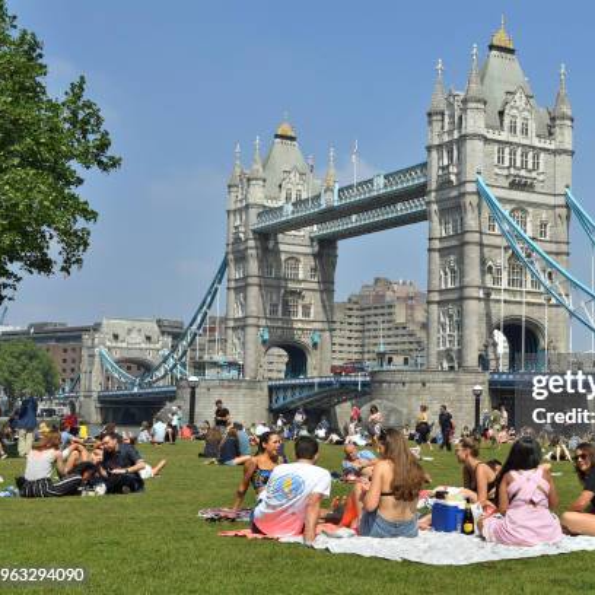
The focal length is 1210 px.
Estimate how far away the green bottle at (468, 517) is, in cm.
1391.4
